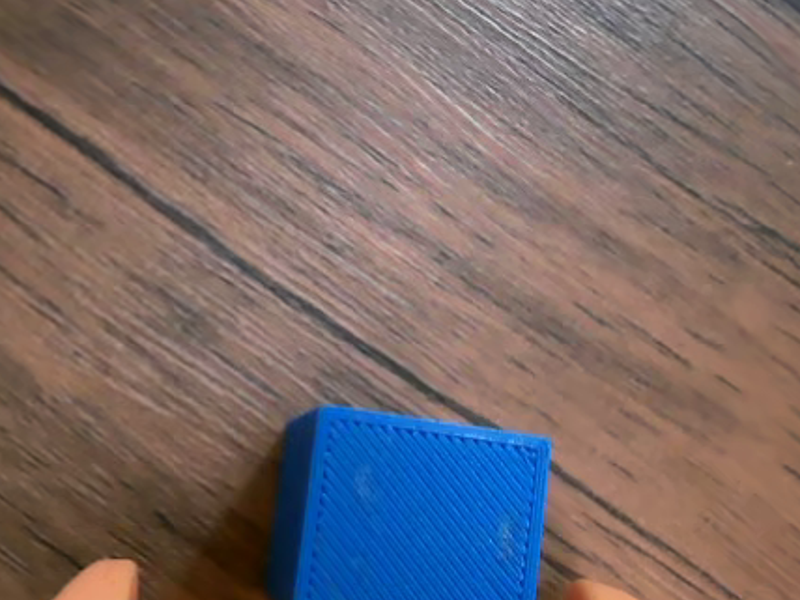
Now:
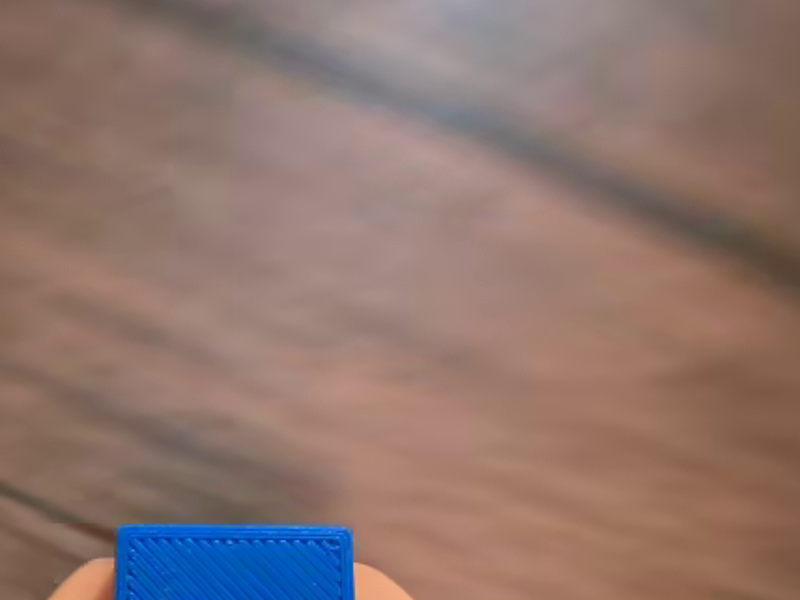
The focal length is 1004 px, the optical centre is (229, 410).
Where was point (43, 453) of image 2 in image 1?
[408, 315]
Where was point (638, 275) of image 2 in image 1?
out of view
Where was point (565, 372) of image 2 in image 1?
out of view
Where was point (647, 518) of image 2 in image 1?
out of view
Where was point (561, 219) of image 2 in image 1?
out of view
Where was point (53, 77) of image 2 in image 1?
out of view
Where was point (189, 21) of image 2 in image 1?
out of view
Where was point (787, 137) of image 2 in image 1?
out of view
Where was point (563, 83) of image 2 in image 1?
out of view
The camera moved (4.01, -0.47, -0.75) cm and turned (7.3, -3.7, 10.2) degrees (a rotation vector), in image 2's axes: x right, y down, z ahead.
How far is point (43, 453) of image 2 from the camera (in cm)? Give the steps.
In image 1: (408, 315)
Lens distortion: small
Corrected for the turn = (408, 315) rotated by (-7.3, 3.7, -10.2) degrees = (466, 406)
Disparity in x = 466 - 43 = 423 px
Pixels from centre = 466 - 229 = 237 px
Depth = (focal length * move right - pixels from centre * move ahead) / disparity = (1004 * 4.01 - 237 * (-0.75)) / 423 = (4026.04 - (-177.75)) / 423 = 4203.79 / 423 = 9.9 cm
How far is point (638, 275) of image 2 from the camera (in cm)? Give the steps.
In image 1: out of view, so can't triangulate
Depth by eye ~ 10.2 cm
